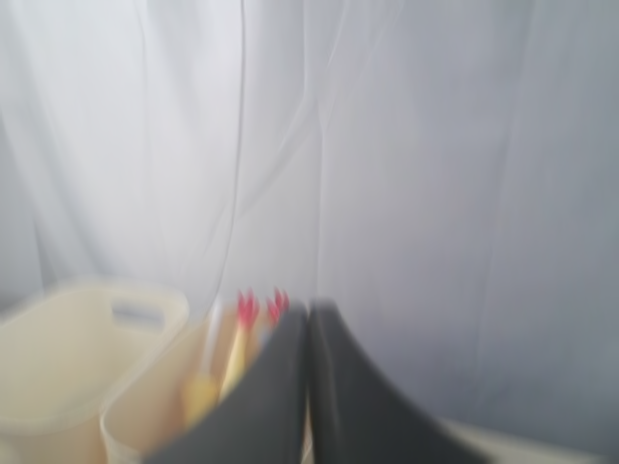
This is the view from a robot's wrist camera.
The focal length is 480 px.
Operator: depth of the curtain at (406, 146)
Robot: 0.655 meters
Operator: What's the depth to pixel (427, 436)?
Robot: 0.065 meters
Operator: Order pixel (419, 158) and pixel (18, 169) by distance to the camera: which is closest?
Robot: pixel (419, 158)
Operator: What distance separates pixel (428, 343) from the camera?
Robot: 0.731 meters
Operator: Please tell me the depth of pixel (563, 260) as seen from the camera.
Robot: 0.633 meters
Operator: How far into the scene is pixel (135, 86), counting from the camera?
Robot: 0.763 meters
